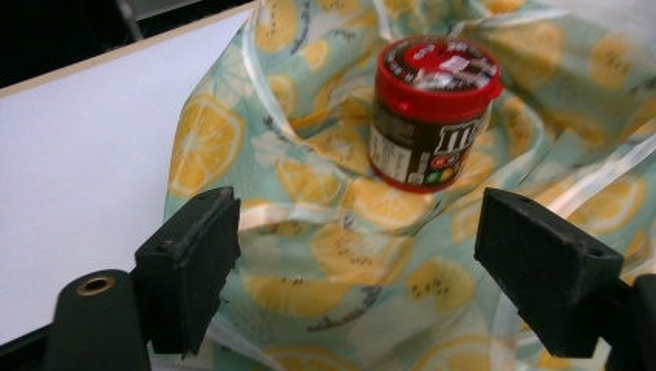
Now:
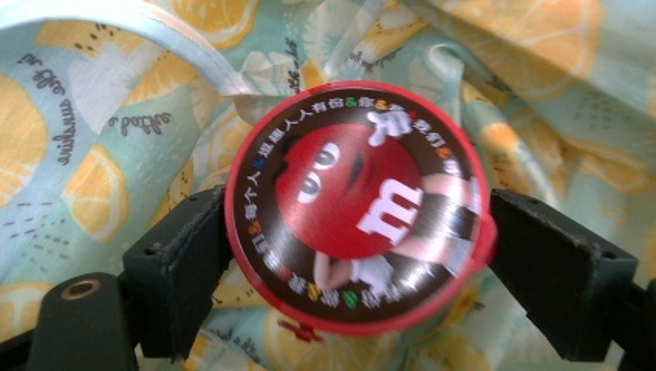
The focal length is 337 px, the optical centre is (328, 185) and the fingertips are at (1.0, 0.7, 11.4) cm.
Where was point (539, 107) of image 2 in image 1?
[538, 94]
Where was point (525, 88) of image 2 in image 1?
[529, 82]
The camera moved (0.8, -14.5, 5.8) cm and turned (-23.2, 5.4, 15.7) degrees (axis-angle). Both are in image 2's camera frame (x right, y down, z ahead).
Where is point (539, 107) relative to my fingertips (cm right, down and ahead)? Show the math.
In image 1: (538, 94)
Lens distortion: small
Corrected for the turn = (538, 94) rotated by (23.2, -5.4, -15.7) degrees = (485, -136)
Parallax in y = -136 - 107 = -243 px
Pixels from centre = -136 - 185 = -321 px
Depth = (focal length * move down - pixels from centre * move ahead) / parallax = (337 * (-14.5) - (-321) * 5.8) / (-243) = (-4886.5 - (-1861.8)) / (-243) = -3024.7 / (-243) = 12.4 cm
Right of the camera = (x - centre x) * depth / focal length = (539 - 328) * 12.4 / 337 = 7.8 cm
Down from the camera = (y - centre y) * depth / focal length = (107 - 185) * 12.4 / 337 = -2.9 cm
Offset = (right, down, depth) - fingertips = (7.8, -2.9, 12.4) - (1.0, 0.7, 11.4) = (6.8, -3.6, 1.0) cm
Between the fingers? no
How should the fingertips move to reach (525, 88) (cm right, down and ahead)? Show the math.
In image 1: (529, 82)
Lens distortion: small
Corrected for the turn = (529, 82) rotated by (23.2, -5.4, -15.7) degrees = (474, -152)
Parallax in y = -152 - 88 = -240 px
Pixels from centre = -152 - 185 = -337 px
Depth = (focal length * move down - pixels from centre * move ahead) / parallax = (337 * (-14.5) - (-337) * 5.8) / (-240) = (-4886.5 - (-1954.6)) / (-240) = -2931.9 / (-240) = 12.2 cm
Right of the camera = (x - centre x) * depth / focal length = (525 - 328) * 12.2 / 337 = 7.1 cm
Down from the camera = (y - centre y) * depth / focal length = (88 - 185) * 12.2 / 337 = -3.5 cm
Offset = (right, down, depth) - fingertips = (7.1, -3.5, 12.2) - (1.0, 0.7, 11.4) = (6.1, -4.2, 0.8) cm
Between the fingers? no
